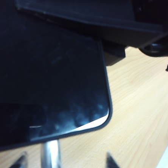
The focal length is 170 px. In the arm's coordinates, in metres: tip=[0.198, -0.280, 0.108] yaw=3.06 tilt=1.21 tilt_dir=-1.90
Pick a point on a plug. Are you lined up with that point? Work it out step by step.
Plug: pixel (51, 159)
Going straight down, the gripper lands at: (64, 160)
Offset right in the image ~ -0.009 m
Offset up in the image ~ -0.002 m
Image right, in the arm's axes = (cos(yaw), sin(yaw)) = (cos(3.06), sin(3.06)) = (-0.997, 0.082)
Image up, in the arm's axes = (-sin(yaw), cos(yaw)) = (-0.082, -0.997)
Move = offset right * image right + offset up * image up = -0.009 * (-0.997, 0.082) + (-0.002) * (-0.082, -0.997) = (0.009, 0.001) m
Goal = tip + move = (0.198, -0.280) + (0.009, 0.001) = (0.207, -0.279) m
Distance to move = sqrt(0.009**2 + 0.001**2) = 0.009 m
Lined up (within 0.02 m)? 0.009 < 0.02, so yes
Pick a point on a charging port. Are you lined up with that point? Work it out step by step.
Charging port: pixel (46, 139)
Going straight down, the gripper lands at: (64, 160)
Offset right in the image ~ -0.014 m
Offset up in the image ~ 0.008 m
Image right, in the arm's axes = (cos(yaw), sin(yaw)) = (cos(3.06), sin(3.06)) = (-0.997, 0.082)
Image up, in the arm's axes = (-sin(yaw), cos(yaw)) = (-0.082, -0.997)
Move = offset right * image right + offset up * image up = -0.014 * (-0.997, 0.082) + 0.008 * (-0.082, -0.997) = (0.013, -0.009) m
Goal = tip + move = (0.198, -0.280) + (0.013, -0.009) = (0.211, -0.289) m
Distance to move = sqrt(0.013**2 + (-0.009)**2) = 0.016 m
Lined up (within 0.02 m)? 0.016 < 0.02, so yes
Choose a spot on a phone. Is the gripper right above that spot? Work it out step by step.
Phone: pixel (33, 72)
Going straight down, the gripper lands at: (64, 160)
Offset right in the image ~ -0.031 m
Offset up in the image ~ 0.038 m
Image right, in the arm's axes = (cos(yaw), sin(yaw)) = (cos(3.06), sin(3.06)) = (-0.997, 0.082)
Image up, in the arm's axes = (-sin(yaw), cos(yaw)) = (-0.082, -0.997)
Move = offset right * image right + offset up * image up = -0.031 * (-0.997, 0.082) + 0.038 * (-0.082, -0.997) = (0.028, -0.040) m
Goal = tip + move = (0.198, -0.280) + (0.028, -0.040) = (0.226, -0.320) m
Distance to move = sqrt(0.028**2 + (-0.040)**2) = 0.049 m
Lined up (within 0.02 m)? 0.049 >= 0.02, so no
